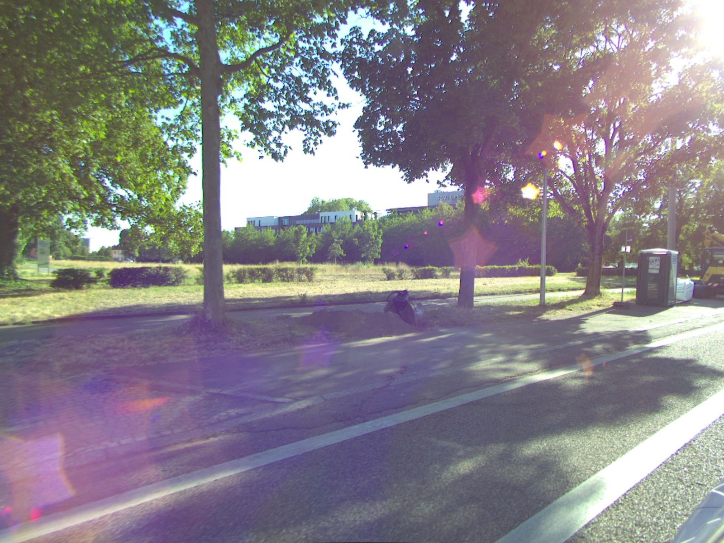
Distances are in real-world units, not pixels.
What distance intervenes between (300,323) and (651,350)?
6.96 meters

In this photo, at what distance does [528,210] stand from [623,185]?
5.22 meters

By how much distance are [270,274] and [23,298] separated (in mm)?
10231

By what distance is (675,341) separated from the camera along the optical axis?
961 centimetres

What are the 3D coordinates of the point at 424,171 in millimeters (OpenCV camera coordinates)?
(1627, -2492, 11616)

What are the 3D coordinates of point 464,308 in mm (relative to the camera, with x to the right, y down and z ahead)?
(2988, 1046, 13034)

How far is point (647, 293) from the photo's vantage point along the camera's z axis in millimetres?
18801

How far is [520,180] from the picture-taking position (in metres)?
18.6

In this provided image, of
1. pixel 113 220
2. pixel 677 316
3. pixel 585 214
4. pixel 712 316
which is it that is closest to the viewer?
pixel 677 316

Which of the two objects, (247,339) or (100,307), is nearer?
(247,339)

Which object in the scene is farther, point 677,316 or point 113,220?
point 113,220

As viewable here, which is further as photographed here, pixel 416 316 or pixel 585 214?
pixel 585 214

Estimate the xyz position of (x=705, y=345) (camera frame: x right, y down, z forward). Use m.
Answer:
(6.92, 1.44, 9.02)

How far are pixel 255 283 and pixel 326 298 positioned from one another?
5097 millimetres

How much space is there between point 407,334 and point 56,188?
13.0 meters

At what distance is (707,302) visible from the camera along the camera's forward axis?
19.4 metres

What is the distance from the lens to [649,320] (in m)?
12.8

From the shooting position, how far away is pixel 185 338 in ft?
25.0

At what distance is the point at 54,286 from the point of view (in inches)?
612

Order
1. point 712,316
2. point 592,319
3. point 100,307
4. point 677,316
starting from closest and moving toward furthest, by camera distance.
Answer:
1. point 100,307
2. point 592,319
3. point 677,316
4. point 712,316

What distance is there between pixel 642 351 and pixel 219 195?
27.4 ft

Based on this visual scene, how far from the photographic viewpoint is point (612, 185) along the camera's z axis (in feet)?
59.3

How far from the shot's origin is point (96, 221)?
20.9 metres
